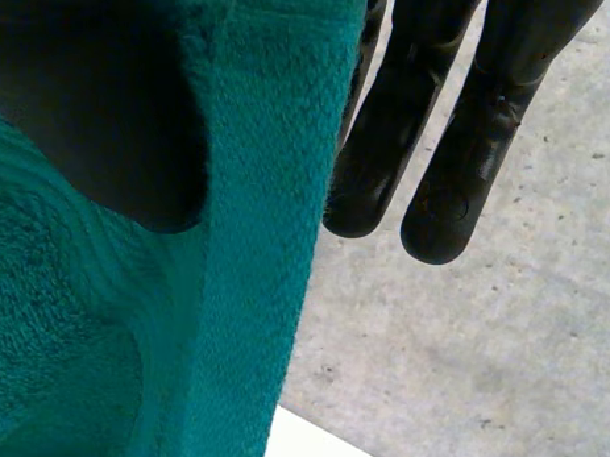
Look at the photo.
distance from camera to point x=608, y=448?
59.5 cm.
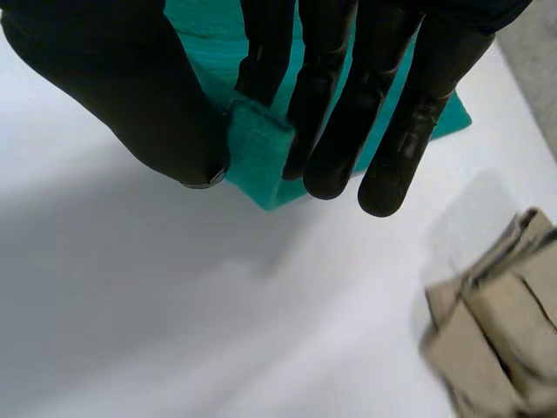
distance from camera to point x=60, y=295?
14.4 cm.
